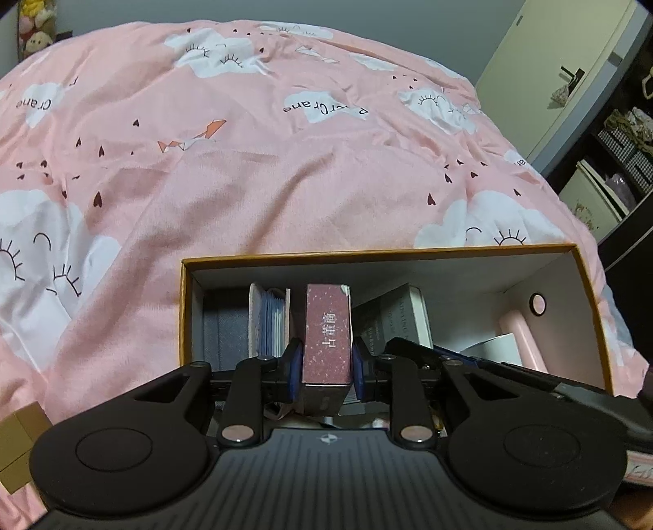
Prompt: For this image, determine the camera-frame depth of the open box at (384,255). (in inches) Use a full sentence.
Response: The distance between the lens and the open box at (384,255) is 6.6 in.

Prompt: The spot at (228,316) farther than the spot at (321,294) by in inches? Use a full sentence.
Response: The distance from the camera to the spot at (228,316) minus the distance to the spot at (321,294) comes out to 1.4 in.

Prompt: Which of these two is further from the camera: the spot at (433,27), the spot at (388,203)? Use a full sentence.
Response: Between the spot at (388,203) and the spot at (433,27), the one that lies farther from the camera is the spot at (433,27).

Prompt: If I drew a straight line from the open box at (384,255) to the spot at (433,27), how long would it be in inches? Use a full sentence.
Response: Between the open box at (384,255) and the spot at (433,27), the distance is 88.9 in.

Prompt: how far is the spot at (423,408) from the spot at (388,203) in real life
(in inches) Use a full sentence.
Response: Going straight from the spot at (388,203) to the spot at (423,408) covers 10.2 in.

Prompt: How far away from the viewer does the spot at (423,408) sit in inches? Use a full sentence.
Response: Measured from the camera, the spot at (423,408) is 2.8 in away.

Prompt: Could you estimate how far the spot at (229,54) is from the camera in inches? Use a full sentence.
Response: The z-distance from the camera to the spot at (229,54) is 19.2 in.

